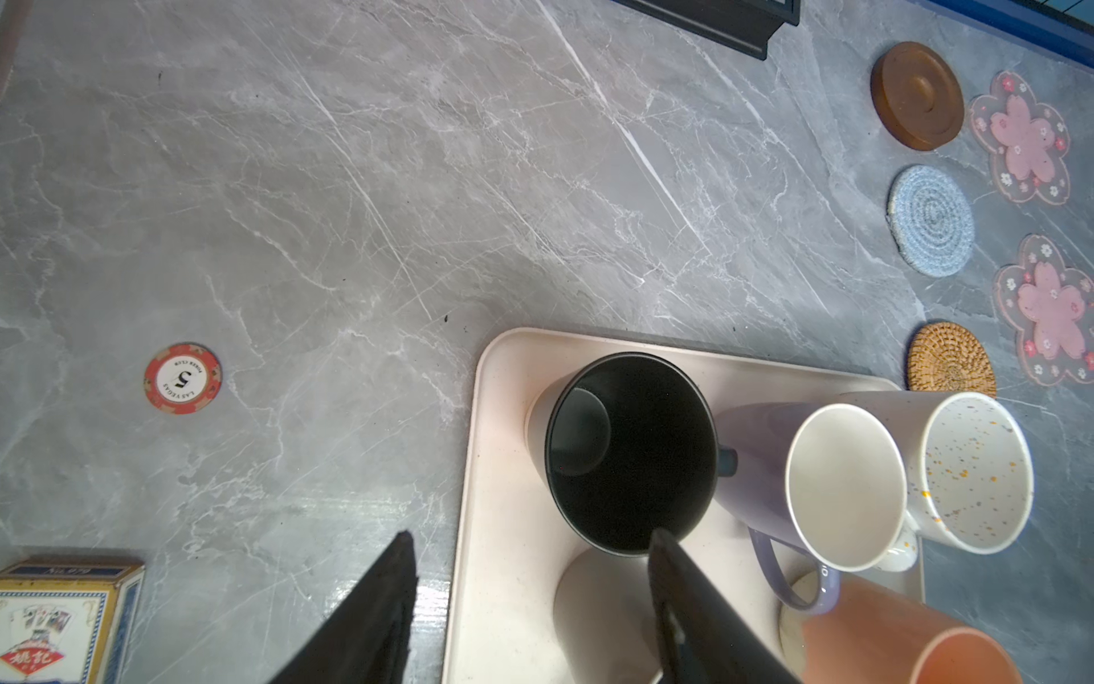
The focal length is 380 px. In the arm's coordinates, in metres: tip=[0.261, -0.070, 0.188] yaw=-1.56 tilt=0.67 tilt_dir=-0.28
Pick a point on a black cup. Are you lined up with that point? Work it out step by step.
Black cup: pixel (632, 461)
Going straight down, the gripper lands at: (474, 461)
Offset right in the picture ≈ 0.099 m
Offset up in the picture ≈ 0.001 m
Picture right, in the arm's axes = (cos(yaw), sin(yaw)) = (cos(-1.56), sin(-1.56)) = (0.011, -1.000)
Picture up, in the arm's axes = (-sin(yaw), cos(yaw)) = (1.000, 0.011)
Move = offset right × picture right + offset up × picture up = 0.099 × (0.011, -1.000) + 0.001 × (1.000, 0.011) = (0.002, -0.099) m
New position = tip + move = (0.261, -0.070) + (0.002, -0.099) = (0.263, -0.169) m
Distance to move = √(0.002² + (-0.099)²) = 0.099 m
Lined up (within 0.02 m)? 0.099 ≥ 0.02, so no
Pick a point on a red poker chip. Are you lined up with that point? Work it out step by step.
Red poker chip: pixel (184, 369)
Going straight down, the gripper lands at: (474, 461)
Offset right in the picture ≈ -0.177 m
Offset up in the picture ≈ 0.057 m
Picture right, in the arm's axes = (cos(yaw), sin(yaw)) = (cos(-1.56), sin(-1.56)) = (0.011, -1.000)
Picture up, in the arm's axes = (-sin(yaw), cos(yaw)) = (1.000, 0.011)
Move = offset right × picture right + offset up × picture up = -0.177 × (0.011, -1.000) + 0.057 × (1.000, 0.011) = (0.055, 0.178) m
New position = tip + move = (0.261, -0.070) + (0.055, 0.178) = (0.316, 0.108) m
Distance to move = √(0.055² + 0.178²) = 0.186 m
Lined up (within 0.02 m)? 0.186 ≥ 0.02, so no
